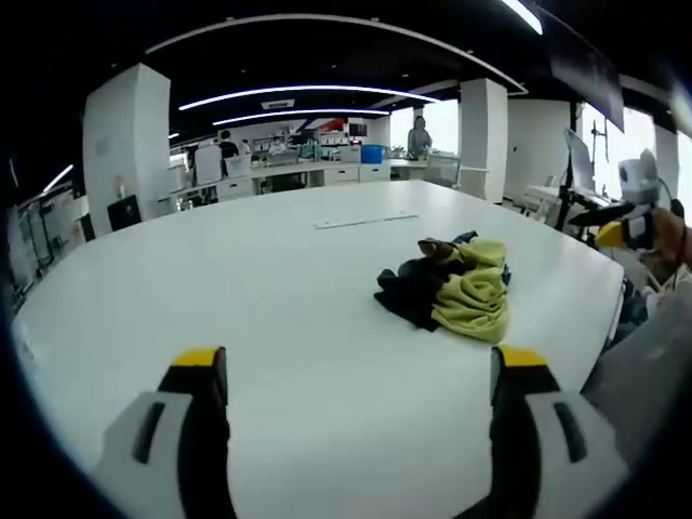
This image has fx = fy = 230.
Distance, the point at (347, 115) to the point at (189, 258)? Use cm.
They're about 721.7 cm apart.
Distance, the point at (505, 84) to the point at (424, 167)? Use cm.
They're about 333.0 cm apart.
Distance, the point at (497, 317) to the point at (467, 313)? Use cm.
They're about 4.8 cm apart.
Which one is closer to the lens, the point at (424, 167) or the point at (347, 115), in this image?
The point at (424, 167), I think.
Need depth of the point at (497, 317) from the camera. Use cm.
Around 23.7 cm.
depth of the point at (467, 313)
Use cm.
Looks like 23.7 cm.
